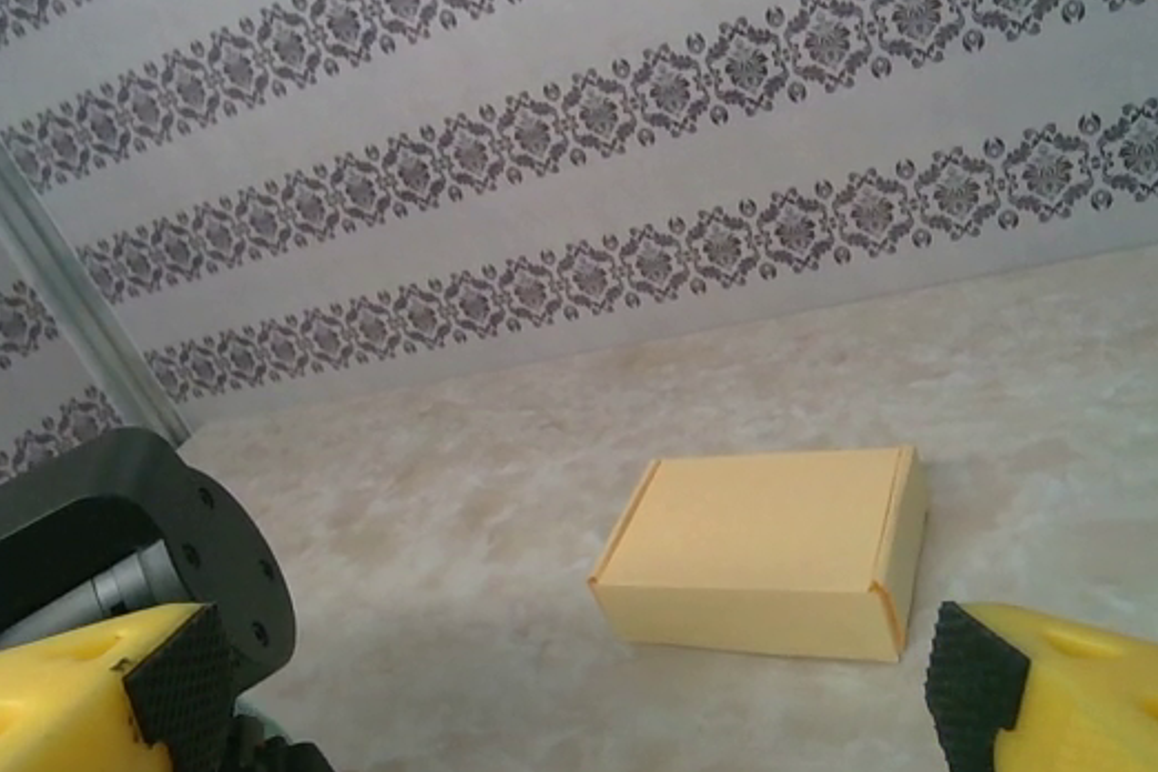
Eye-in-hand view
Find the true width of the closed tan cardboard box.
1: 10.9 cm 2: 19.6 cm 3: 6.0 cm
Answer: 1
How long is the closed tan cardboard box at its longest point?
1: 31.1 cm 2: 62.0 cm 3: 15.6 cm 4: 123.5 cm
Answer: 3
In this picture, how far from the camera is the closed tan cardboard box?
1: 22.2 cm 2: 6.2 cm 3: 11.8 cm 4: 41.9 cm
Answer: 4
